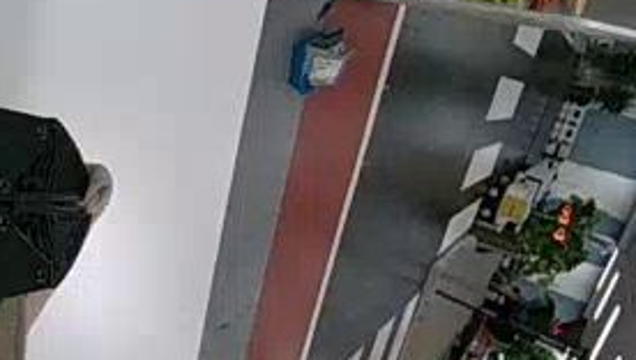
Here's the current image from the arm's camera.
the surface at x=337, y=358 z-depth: 468cm.
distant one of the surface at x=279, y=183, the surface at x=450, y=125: The surface at x=450, y=125.
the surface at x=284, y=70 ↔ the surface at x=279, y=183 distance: 59cm.
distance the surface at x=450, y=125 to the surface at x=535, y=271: 484cm.
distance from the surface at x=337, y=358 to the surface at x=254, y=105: 329cm.
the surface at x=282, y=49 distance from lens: 214cm.
